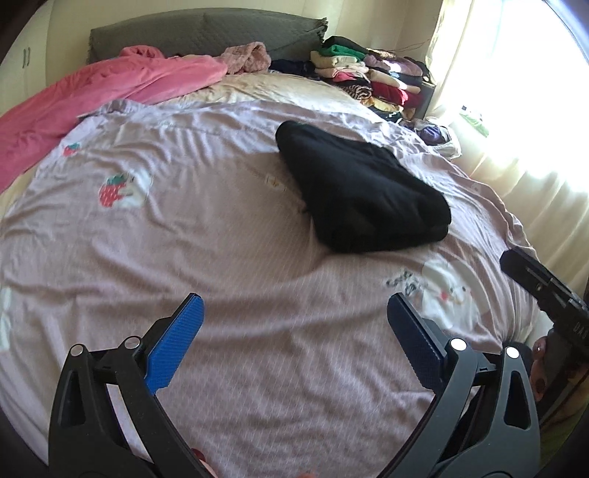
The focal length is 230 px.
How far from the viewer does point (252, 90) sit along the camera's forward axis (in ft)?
2.667

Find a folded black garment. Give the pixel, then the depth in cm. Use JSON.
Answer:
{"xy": [363, 193], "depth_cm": 21.7}

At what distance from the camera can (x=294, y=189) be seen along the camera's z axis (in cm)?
30.7

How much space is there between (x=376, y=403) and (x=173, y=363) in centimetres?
15.4

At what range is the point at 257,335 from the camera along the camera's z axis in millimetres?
155

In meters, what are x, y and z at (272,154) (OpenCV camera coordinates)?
(-0.035, -0.135, 0.365)

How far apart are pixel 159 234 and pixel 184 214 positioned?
0.129ft

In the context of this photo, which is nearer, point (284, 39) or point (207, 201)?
point (207, 201)

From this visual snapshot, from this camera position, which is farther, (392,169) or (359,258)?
(392,169)

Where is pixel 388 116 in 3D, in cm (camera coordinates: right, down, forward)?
(77.4, -96.2, 156.2)

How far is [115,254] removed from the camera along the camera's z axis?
0.571ft

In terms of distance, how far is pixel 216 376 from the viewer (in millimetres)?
131

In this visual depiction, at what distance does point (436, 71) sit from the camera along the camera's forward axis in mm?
1328

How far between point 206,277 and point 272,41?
6.739ft

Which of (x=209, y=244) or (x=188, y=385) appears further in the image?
(x=209, y=244)

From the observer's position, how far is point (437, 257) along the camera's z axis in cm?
25.8

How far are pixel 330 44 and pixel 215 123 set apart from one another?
5.590ft

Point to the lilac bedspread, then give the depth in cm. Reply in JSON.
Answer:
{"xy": [184, 228], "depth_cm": 22.3}

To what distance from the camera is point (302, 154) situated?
277 mm
